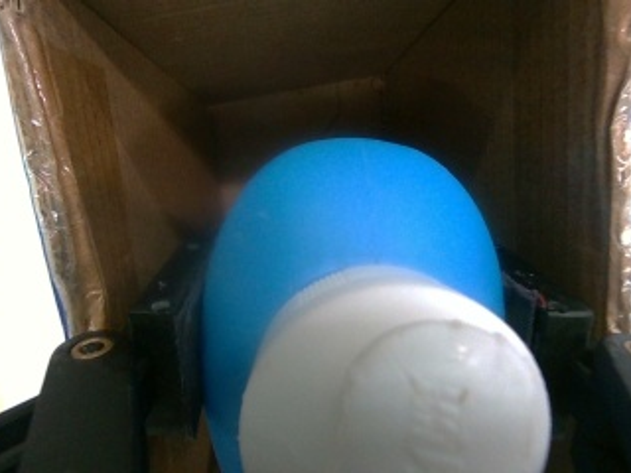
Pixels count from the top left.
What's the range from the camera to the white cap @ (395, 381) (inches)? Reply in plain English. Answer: Looking through the camera, the white cap @ (395, 381) is about 2.0 in away.
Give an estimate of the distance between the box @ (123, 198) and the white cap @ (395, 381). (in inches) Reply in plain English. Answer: The box @ (123, 198) and the white cap @ (395, 381) are 2.6 in apart.
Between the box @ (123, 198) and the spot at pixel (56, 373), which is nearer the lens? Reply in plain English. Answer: In this photo, of the spot at pixel (56, 373) and the box @ (123, 198), the one closer to the camera is the spot at pixel (56, 373).
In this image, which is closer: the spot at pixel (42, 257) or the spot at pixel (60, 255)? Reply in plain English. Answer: Looking at the spot at pixel (42, 257) and the spot at pixel (60, 255), what sits nearer the lens is the spot at pixel (60, 255).
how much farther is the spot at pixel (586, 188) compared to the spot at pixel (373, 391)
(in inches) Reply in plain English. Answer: The difference in camera distance, the spot at pixel (586, 188) minus the spot at pixel (373, 391), is 1.2 in.
